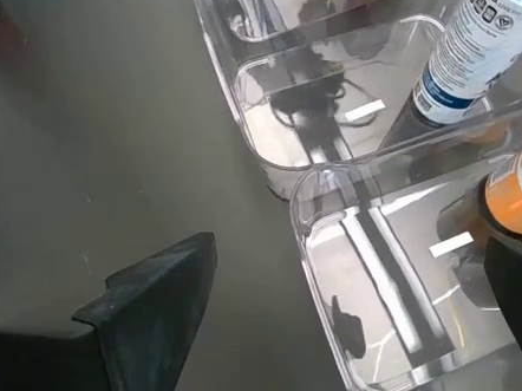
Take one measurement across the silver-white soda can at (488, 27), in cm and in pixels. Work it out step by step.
Actual size ≈ 5.4 cm
Opposite edges: (460, 2), (519, 55)
Size in pixels = √((519 - 460)² + (55 - 2)²) = 79 px
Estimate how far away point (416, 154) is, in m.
0.29
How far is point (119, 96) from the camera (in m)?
0.36
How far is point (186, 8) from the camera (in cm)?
39.6
